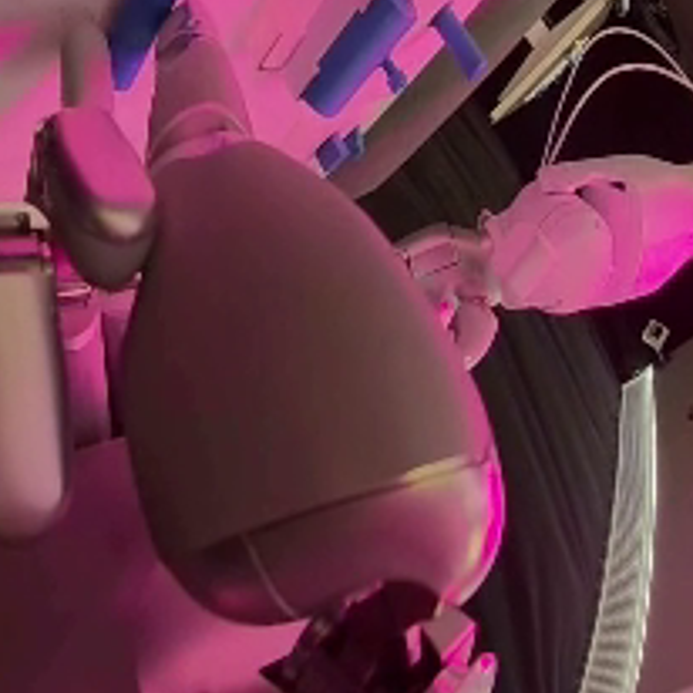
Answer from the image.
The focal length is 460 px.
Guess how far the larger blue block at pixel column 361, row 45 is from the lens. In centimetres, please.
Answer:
18.3 cm
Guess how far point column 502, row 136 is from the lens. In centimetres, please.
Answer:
222.7 cm
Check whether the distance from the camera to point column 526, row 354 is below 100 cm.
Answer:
no
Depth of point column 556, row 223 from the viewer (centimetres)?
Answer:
40.1 cm
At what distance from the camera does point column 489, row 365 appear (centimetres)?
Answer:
161.2 cm
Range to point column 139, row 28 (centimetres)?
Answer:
10.8 cm
